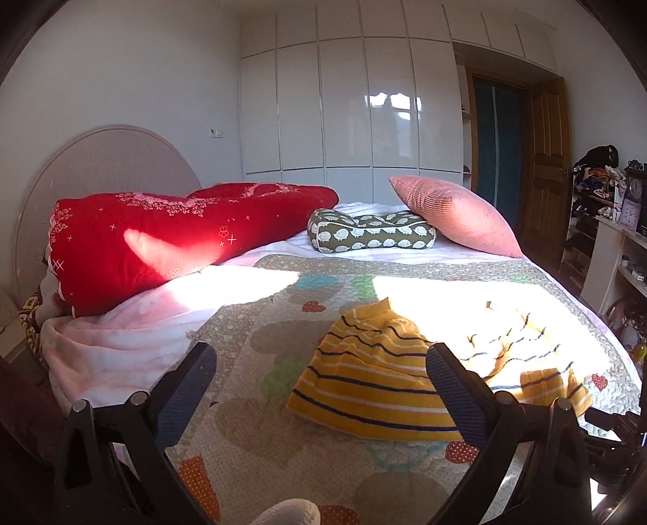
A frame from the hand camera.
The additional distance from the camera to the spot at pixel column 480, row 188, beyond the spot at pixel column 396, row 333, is 212.8 cm.
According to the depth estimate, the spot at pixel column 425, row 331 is 37.7 cm from the camera.
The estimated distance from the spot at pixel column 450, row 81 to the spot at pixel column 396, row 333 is 229.6 cm.
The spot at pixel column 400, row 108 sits 170.5 cm from the camera.
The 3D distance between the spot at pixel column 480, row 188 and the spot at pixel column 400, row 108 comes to 153.2 cm.
